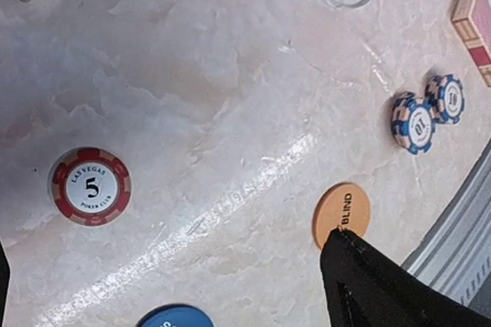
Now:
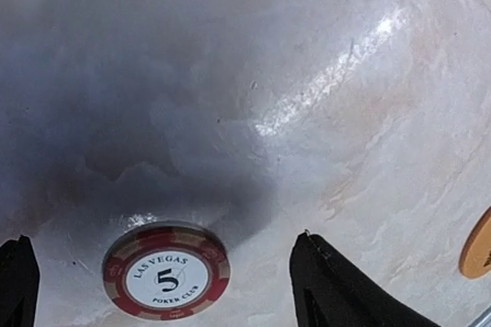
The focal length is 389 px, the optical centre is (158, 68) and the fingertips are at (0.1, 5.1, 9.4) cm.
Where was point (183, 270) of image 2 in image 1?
[102, 180]
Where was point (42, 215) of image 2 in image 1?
[22, 132]
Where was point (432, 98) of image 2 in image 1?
[256, 95]
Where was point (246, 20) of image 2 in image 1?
[143, 37]
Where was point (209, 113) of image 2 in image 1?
[123, 81]
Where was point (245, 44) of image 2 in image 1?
[142, 49]
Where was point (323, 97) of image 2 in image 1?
[184, 81]
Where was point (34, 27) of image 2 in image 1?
[44, 25]
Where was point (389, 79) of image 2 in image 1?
[224, 78]
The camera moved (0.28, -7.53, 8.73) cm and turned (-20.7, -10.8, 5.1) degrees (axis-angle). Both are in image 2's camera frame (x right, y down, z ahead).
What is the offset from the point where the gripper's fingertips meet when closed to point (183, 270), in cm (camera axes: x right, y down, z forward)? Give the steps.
In image 1: (102, 180)
Lens distortion: noticeable, but triangulation still works here
Without the rotation = (102, 180) rotated by (20.7, 10.8, -5.1) degrees = (181, 37)
Shift in y = 37 − 270 = -233 px
Pixels from centre = 37 − 68 = -31 px
Depth = (focal length × move down − pixels from centre × move ahead) / shift = (389 × (-7.53) − (-31) × 8.73) / (-233) = (-2929.17 − (-270.63)) / (-233) = -2658.54 / (-233) = 11.4 cm
Right of the camera ≈ 0.8 cm
Down from the camera ≈ 6.6 cm
Offset = (right, down, depth) − fingertips = (0.8, 6.6, 11.4) − (0.1, 5.1, 9.4) = (0.7, 1.5, 2.0) cm
Between the fingers? no
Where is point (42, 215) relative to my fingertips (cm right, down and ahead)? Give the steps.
In image 1: (22, 132)
Lens distortion: noticeable, but triangulation still works here
Without the rotation = (22, 132) rotated by (20.7, 10.8, -5.1) degrees = (100, -2)
Shift in y = -2 − 215 = -217 px
Pixels from centre = -2 − 68 = -70 px
Depth = (focal length × move down − pixels from centre × move ahead) / shift = (389 × (-7.53) − (-70) × 8.73) / (-217) = (-2929.17 − (-611.1)) / (-217) = -2318.07 / (-217) = 10.7 cm
Right of the camera ≈ -3.5 cm
Down from the camera ≈ 4.4 cm
Offset = (right, down, depth) − fingertips = (-3.5, 4.4, 10.7) − (0.1, 5.1, 9.4) = (-3.6, -0.7, 1.3) cm
Between the fingers? maybe
